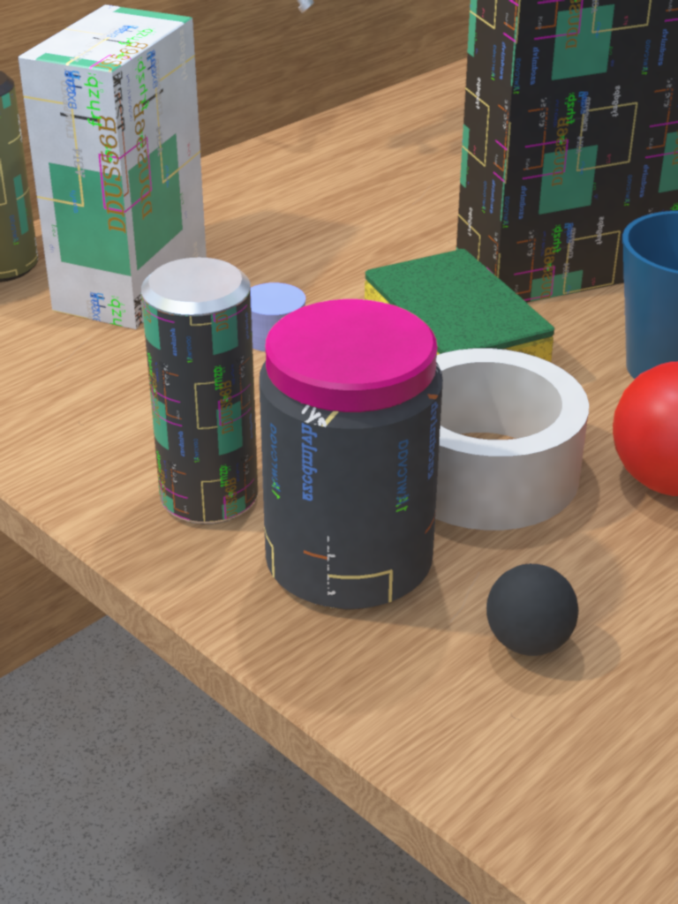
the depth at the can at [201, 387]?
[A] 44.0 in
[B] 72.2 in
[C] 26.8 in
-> C
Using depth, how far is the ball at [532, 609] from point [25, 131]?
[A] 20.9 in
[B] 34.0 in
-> B
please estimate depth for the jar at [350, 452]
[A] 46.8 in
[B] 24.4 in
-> B
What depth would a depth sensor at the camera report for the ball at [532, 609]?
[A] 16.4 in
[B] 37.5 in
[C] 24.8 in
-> C
